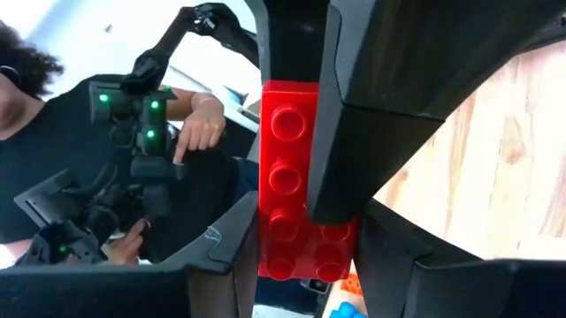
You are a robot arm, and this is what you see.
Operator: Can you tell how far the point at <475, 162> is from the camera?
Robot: Roughly 41.8 centimeters
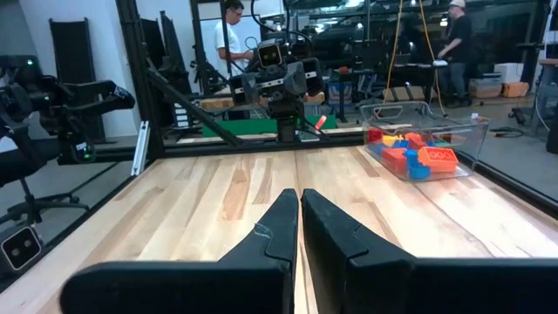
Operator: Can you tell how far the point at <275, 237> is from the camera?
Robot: Roughly 6.8 centimeters
